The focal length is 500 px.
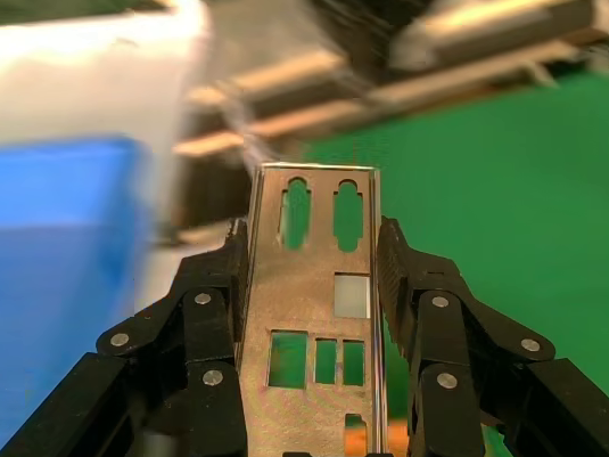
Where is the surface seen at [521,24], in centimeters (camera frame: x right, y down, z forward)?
(40.7, -38.2, 93.6)

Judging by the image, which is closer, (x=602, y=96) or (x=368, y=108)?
(x=602, y=96)

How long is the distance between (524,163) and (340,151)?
0.28 m

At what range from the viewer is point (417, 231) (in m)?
0.66

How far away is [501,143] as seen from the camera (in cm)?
72.4

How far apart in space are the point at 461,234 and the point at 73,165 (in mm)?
465

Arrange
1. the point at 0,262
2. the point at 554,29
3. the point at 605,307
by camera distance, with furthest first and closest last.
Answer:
the point at 554,29 → the point at 605,307 → the point at 0,262

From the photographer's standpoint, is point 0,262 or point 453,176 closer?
point 0,262

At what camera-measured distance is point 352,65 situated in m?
1.02

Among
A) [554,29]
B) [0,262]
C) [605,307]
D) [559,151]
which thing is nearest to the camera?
[0,262]

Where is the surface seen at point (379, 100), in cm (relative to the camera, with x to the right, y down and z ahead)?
(14.4, -24.5, 95.8)

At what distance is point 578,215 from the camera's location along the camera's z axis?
1.991 ft

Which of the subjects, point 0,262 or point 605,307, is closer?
point 0,262

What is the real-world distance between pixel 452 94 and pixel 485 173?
0.31m

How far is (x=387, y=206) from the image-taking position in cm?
70.3

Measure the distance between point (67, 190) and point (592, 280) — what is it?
53.2 centimetres

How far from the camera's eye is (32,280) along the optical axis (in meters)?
0.35

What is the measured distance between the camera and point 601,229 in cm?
58.5

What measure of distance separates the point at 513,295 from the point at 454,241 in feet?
0.34

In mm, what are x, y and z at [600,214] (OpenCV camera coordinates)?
(353, -16, 598)

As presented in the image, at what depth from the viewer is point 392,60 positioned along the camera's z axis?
3.266ft

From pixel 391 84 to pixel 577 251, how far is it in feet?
1.72

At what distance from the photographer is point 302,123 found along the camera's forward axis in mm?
993
